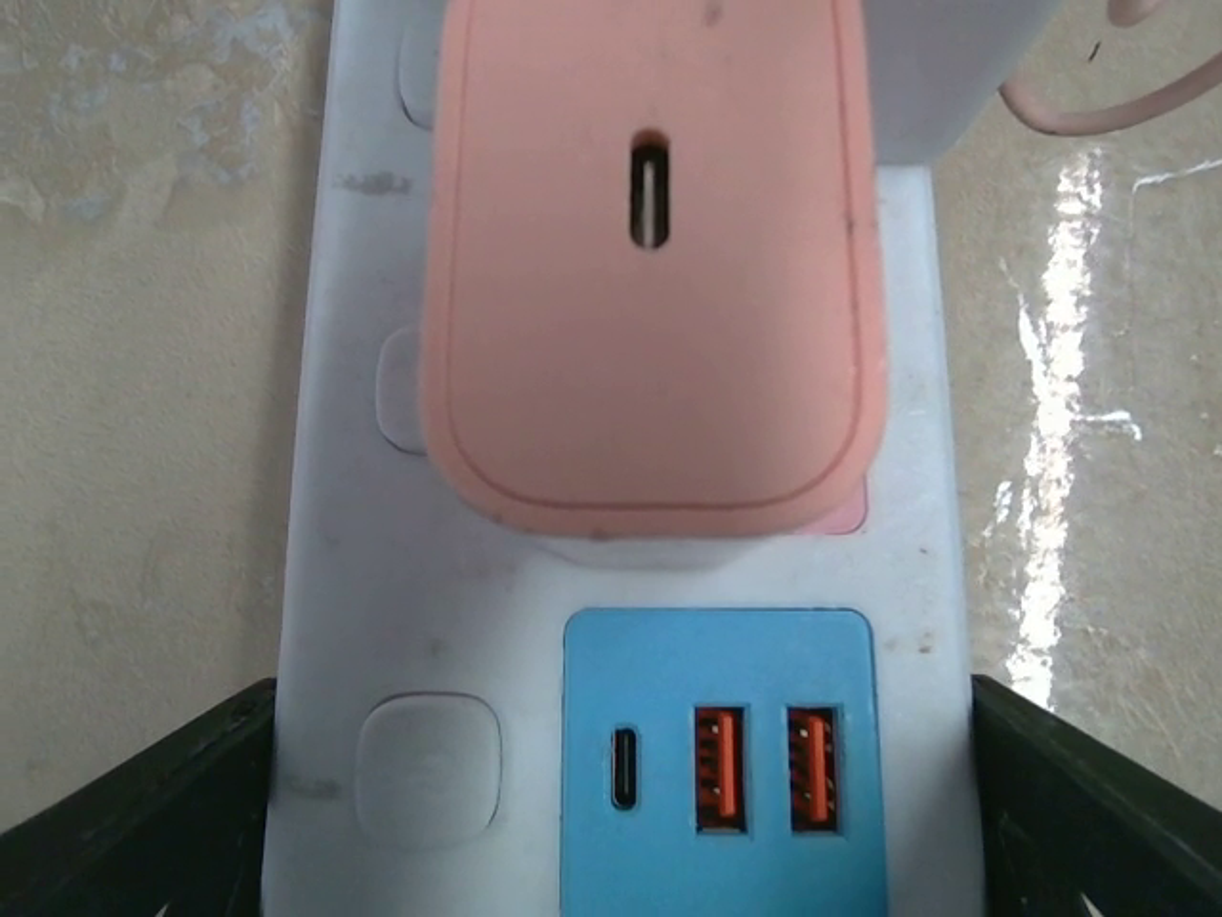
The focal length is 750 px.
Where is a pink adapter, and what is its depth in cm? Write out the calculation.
Position in the image: (655, 348)
Endpoints: (428, 269), (881, 269)
Size in pixels = 881 − 428 = 453 px
Physical size ≈ 3.5 cm
Depth = focal length × physical size ÷ size in pixels = 750 × 3.5 ÷ 453 = 5.8 cm
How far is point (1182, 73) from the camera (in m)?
0.139
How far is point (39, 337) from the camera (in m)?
0.149
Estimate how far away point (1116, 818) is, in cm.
6.2
